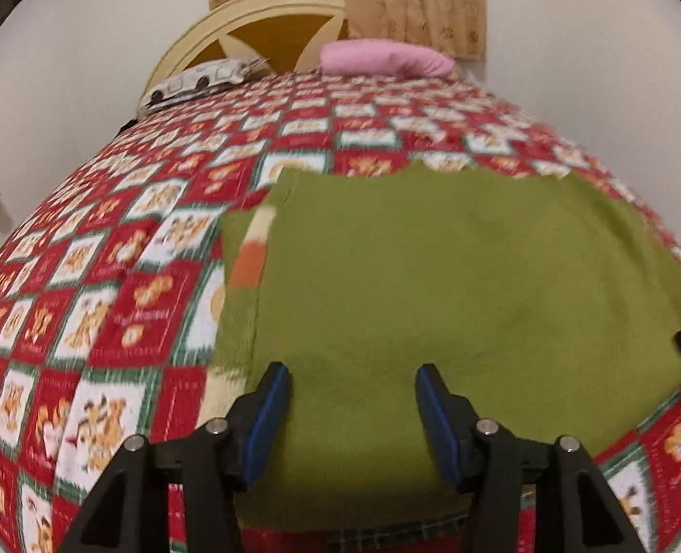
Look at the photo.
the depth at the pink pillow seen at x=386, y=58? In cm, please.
85.9 centimeters

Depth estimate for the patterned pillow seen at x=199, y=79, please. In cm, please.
96.1 centimeters

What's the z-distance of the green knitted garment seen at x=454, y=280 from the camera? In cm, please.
15.3 centimeters

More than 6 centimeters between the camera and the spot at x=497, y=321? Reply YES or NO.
YES

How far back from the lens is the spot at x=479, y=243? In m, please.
0.175 meters

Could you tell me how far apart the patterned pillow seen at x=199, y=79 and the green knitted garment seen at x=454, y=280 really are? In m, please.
1.362 meters

